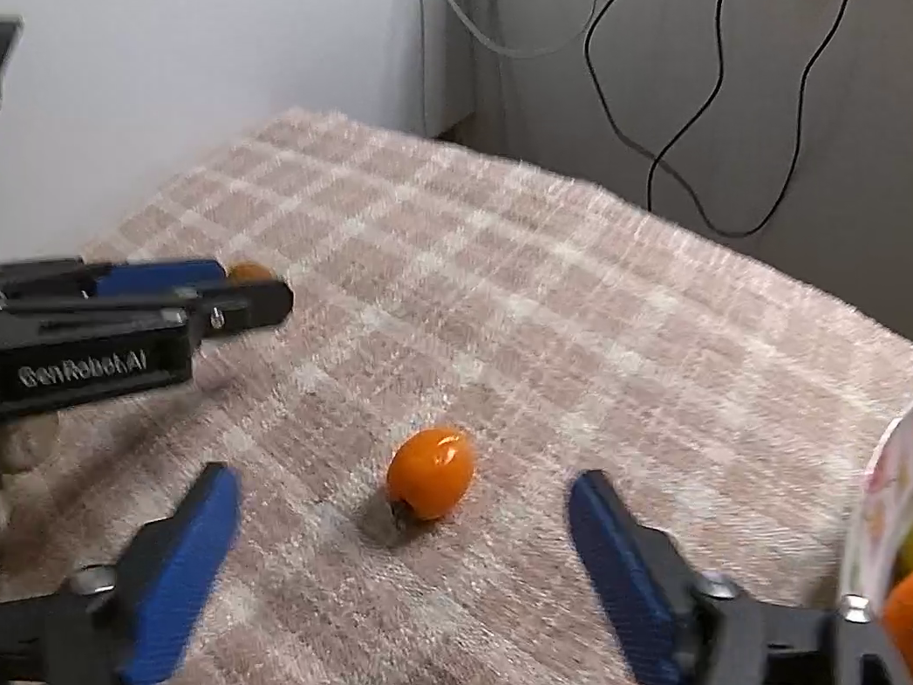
(1) How wide do my fingers need to spread to hold the small orange fruit, in centimeters?
Solution: 2.8
